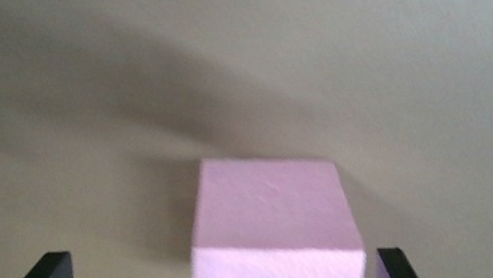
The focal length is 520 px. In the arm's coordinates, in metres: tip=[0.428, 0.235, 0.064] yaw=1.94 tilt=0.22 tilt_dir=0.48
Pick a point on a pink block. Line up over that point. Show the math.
Pink block: at (278, 256)
Going straight down, the gripper lands at: (228, 189)
Offset right in the picture ≈ 0.018 m
Offset up in the picture ≈ -0.010 m
Picture right, in the arm's axes = (cos(yaw), sin(yaw)) = (cos(1.94), sin(1.94)) = (-0.361, 0.933)
Picture up, in the arm's axes = (-sin(yaw), cos(yaw)) = (-0.933, -0.361)
Move = offset right · picture right + offset up · picture up = 0.018 · (-0.361, 0.933) + (-0.010) · (-0.933, -0.361) = (0.003, 0.020) m
New position = tip + move = (0.428, 0.235) + (0.003, 0.020) = (0.431, 0.255) m
Length of the move = √(0.003² + 0.020²) = 0.02022 m
Lined up before the move (within 0.02 m)? 0.02022 ≥ 0.02, so no
